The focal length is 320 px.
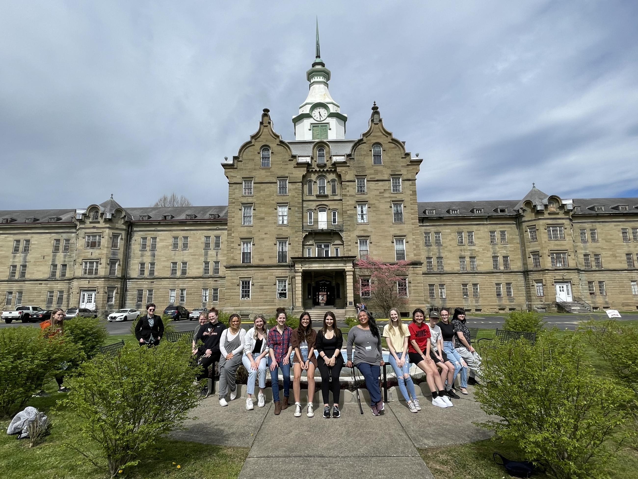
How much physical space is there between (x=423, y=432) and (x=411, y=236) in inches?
1203

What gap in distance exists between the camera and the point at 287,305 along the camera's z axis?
33.8m

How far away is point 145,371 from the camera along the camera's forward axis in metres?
4.46

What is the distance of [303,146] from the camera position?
4256 centimetres

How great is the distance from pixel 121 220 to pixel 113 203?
3.05 m

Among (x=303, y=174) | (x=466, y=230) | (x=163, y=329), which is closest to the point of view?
(x=163, y=329)

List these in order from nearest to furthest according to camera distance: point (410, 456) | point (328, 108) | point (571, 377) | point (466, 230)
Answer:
point (571, 377) < point (410, 456) < point (466, 230) < point (328, 108)

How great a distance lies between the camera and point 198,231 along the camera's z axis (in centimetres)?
4550

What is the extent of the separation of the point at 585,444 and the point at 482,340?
9755 mm

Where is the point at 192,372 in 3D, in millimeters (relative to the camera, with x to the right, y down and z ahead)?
(-2108, 2206, 5270)

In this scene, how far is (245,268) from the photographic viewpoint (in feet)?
113

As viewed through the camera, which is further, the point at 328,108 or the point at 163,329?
the point at 328,108

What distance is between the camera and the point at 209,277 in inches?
1736

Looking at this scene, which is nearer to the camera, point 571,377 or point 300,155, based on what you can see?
point 571,377

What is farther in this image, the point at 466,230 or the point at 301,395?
the point at 466,230

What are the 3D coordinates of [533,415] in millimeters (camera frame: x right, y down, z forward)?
(2774, 2272, 4105)

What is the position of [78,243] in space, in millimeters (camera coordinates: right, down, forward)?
(-31933, 538, 42094)

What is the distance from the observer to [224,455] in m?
5.07

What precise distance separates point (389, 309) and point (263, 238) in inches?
619

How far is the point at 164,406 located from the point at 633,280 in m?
57.3

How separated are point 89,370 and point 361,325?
5.19 m

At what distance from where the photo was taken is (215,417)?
22.1 ft

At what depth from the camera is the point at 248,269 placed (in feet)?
113
